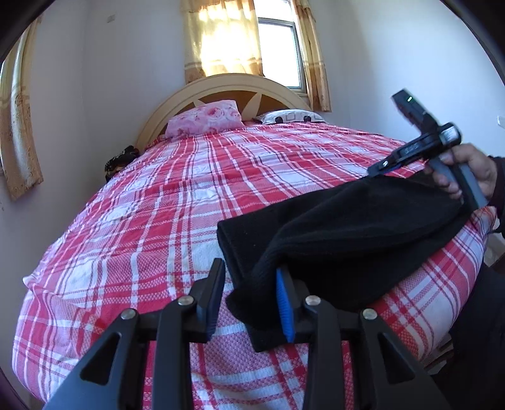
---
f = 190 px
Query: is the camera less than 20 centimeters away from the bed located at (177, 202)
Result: No
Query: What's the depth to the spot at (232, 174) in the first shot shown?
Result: 37.8 centimeters
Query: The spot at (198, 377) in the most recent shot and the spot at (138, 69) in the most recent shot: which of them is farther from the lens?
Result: The spot at (138, 69) in the most recent shot
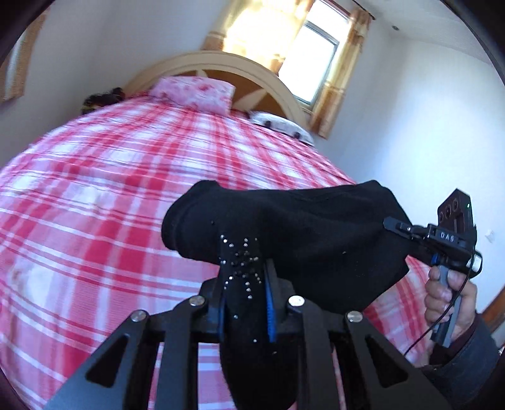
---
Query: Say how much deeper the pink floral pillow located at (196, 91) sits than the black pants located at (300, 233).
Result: 86.5 centimeters
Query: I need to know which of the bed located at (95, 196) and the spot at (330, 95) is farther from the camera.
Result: The spot at (330, 95)
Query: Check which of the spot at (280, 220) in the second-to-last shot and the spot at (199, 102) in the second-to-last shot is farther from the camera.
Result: The spot at (199, 102) in the second-to-last shot
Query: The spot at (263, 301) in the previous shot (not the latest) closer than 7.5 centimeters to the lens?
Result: No
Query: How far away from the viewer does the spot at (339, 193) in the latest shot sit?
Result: 19.8 centimeters
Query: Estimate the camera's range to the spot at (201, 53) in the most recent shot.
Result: 116.4 centimeters
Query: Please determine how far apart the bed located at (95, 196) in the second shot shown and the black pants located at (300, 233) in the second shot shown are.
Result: 28.1 centimeters
